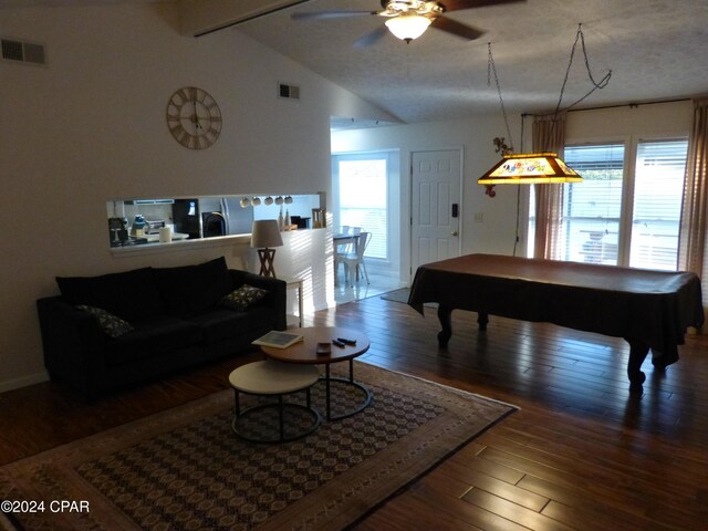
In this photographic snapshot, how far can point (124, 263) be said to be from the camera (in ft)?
15.1

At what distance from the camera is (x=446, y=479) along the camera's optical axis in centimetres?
275

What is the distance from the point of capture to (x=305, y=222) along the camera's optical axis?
6.39 meters

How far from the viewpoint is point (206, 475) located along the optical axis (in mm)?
2783

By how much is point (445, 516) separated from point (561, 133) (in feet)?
16.1

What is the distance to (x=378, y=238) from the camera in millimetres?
8734

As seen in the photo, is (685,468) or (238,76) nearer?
(685,468)

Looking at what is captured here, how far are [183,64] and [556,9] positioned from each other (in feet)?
10.8

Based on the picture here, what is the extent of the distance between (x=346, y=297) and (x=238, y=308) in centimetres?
270

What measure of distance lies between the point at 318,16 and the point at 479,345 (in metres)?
3.27

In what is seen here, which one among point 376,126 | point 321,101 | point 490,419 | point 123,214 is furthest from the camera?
point 376,126

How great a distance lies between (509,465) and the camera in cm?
287

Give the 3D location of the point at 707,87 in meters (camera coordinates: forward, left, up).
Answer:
(4.99, -3.42, 1.72)

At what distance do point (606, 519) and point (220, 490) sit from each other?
1.88 m

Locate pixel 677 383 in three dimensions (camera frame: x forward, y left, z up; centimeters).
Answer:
(402, -252, -92)

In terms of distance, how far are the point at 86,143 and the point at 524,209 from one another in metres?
4.92

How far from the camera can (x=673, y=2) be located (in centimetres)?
362

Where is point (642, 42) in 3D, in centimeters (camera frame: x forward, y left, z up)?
(425, -238, 184)

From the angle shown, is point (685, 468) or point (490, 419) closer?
point (685, 468)

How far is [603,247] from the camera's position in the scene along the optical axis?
19.6ft

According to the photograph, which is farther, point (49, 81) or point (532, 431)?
point (49, 81)

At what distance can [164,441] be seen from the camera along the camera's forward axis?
3.15m

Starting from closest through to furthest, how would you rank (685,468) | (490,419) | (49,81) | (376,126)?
(685,468) → (490,419) → (49,81) → (376,126)
